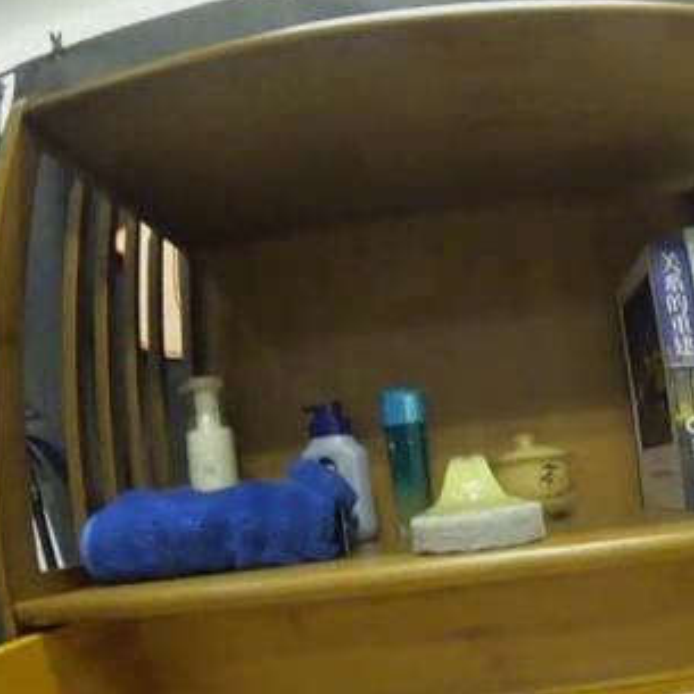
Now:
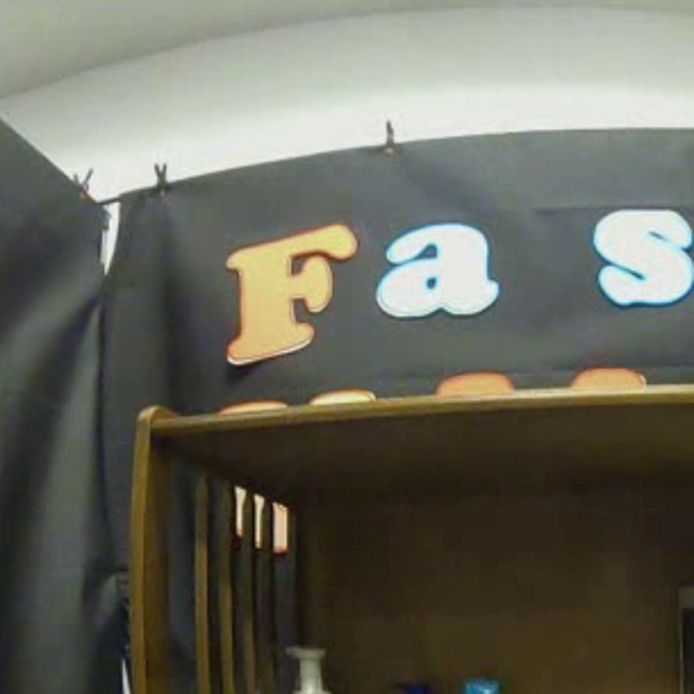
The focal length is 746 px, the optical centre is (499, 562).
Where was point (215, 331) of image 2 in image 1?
hidden
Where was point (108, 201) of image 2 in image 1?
[4, 73]
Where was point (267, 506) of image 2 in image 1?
[155, 239]
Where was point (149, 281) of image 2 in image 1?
hidden
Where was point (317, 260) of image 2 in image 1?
hidden
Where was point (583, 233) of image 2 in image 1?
hidden
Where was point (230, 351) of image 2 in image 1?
hidden
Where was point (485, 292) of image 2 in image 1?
hidden
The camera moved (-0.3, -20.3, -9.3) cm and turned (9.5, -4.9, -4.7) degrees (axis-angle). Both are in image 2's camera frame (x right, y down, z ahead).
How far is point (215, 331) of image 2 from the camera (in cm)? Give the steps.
Same point in image 1: hidden, so can't triangulate
Depth ~ 141.0 cm
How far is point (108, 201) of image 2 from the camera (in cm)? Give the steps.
Same point in image 1: (4, 73)
Lens distortion: too large to triangulate
Depth ~ 151.5 cm
